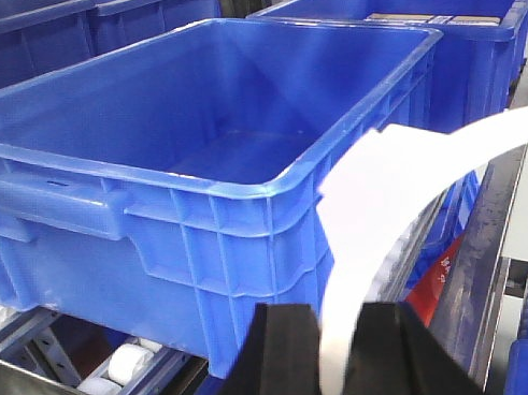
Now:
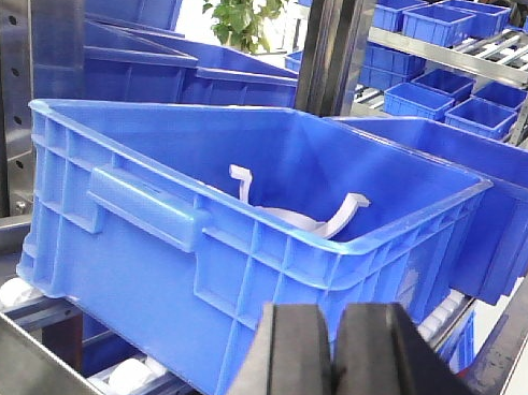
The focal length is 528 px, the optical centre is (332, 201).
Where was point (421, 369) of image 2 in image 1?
on the gripper
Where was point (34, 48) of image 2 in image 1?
out of view
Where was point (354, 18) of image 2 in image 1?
out of view
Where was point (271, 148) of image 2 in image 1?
[203, 71]
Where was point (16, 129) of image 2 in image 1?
out of view
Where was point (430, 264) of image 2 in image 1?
hidden
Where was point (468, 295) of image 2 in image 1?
hidden
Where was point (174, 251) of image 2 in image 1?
[107, 241]
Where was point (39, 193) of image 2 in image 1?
out of view
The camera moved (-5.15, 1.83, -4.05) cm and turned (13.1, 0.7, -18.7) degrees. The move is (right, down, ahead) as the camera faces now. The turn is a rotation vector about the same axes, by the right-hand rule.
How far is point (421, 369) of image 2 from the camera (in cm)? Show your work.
Match in image 1: it moves with the camera, so can't triangulate
Depth ≈ 8.9 cm
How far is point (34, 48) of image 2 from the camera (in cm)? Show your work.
Match in image 1: out of view, so can't triangulate
Depth ≈ 51.7 cm
